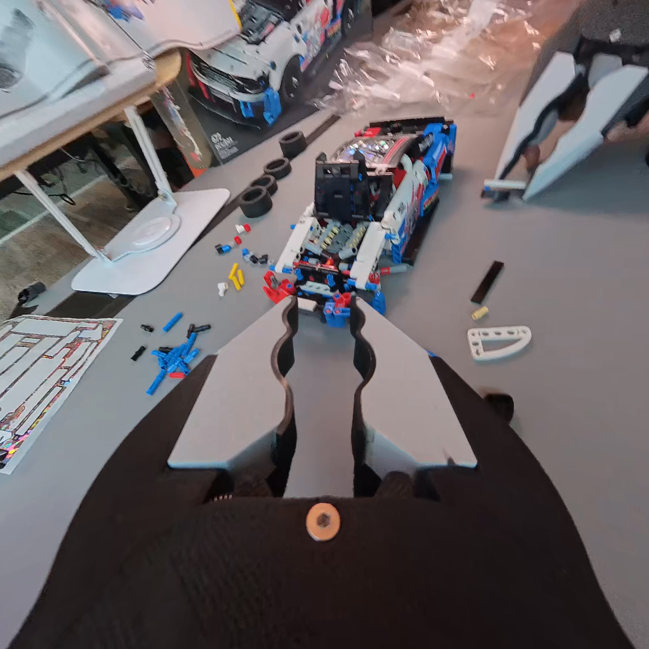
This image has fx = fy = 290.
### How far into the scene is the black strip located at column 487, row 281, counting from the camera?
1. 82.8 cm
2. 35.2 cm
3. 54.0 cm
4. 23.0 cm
4

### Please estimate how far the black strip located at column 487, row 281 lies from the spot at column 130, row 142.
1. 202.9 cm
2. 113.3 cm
1

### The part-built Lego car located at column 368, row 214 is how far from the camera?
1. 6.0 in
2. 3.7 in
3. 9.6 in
3

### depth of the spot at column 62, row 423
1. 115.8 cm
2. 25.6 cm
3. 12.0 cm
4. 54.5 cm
2

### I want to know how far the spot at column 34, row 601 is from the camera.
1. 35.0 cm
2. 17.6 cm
2

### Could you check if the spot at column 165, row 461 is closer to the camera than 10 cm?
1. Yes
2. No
1

